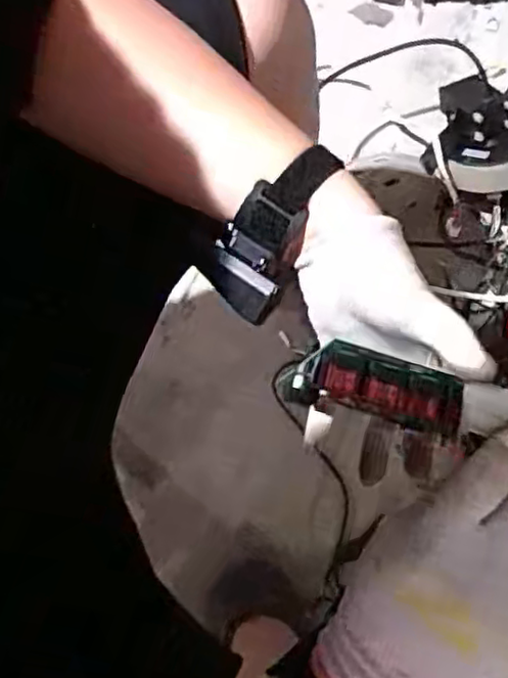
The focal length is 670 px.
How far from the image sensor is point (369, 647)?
1.035 ft

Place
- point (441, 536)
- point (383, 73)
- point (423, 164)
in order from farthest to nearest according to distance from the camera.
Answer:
point (383, 73) > point (423, 164) > point (441, 536)

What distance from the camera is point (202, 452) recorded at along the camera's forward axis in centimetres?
98.3

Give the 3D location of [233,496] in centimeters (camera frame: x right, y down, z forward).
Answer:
(-2.5, 21.8, 96.1)

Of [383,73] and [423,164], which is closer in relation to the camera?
[423,164]

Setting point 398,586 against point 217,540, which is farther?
point 217,540

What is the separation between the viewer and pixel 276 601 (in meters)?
0.890

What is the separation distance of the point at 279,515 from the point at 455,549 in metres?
0.670

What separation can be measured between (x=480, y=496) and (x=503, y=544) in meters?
0.022

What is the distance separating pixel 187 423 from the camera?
993 millimetres

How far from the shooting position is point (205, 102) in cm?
40.4

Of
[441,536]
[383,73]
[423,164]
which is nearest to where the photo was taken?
[441,536]

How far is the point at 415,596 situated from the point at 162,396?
28.90 inches

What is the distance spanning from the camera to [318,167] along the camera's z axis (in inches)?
14.96

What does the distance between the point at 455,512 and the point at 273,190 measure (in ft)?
0.650

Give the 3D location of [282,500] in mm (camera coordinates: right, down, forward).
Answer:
(42, 221, 944)

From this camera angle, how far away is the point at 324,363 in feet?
1.072

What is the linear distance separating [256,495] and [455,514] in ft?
2.244

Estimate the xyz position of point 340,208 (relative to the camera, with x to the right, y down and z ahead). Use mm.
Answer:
(50, -74, 373)

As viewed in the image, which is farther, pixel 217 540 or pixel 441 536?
pixel 217 540

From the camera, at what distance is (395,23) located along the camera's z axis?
980 millimetres

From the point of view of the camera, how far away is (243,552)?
3.047 ft

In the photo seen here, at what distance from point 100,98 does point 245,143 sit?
3.51 inches
